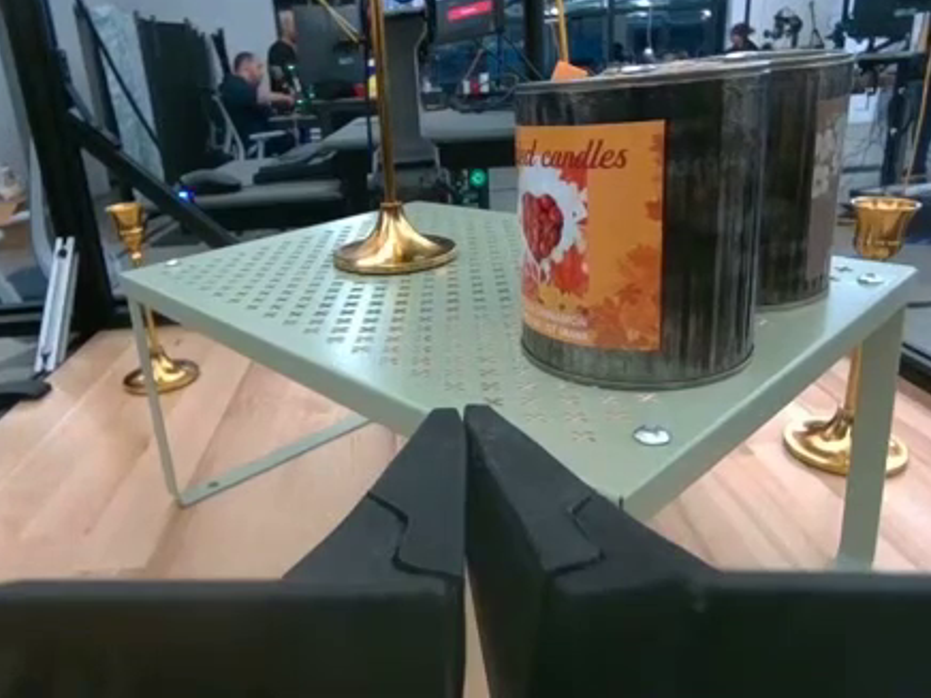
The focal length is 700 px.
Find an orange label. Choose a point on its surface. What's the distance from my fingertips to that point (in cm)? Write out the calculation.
Where the fingertips would meet: at (468, 439), depth ≈ 10.9 cm
Orange label: at (588, 165), depth ≈ 19.2 cm
Forward = object depth - fingertip depth = 19.2 - 10.9 = 8.3 cm
Right of the fingertips ≈ 4.1 cm
Down from the fingertips ≈ -6.1 cm
Total distance = √(forward² + right² + down²) = √(8.3² + 4.1² + (-6.1)²) = 11.1 cm
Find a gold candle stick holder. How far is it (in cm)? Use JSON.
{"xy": [816, 438], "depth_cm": 43.8}
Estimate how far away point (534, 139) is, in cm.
20.4
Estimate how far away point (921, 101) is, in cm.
374.5
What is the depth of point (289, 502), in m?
0.43
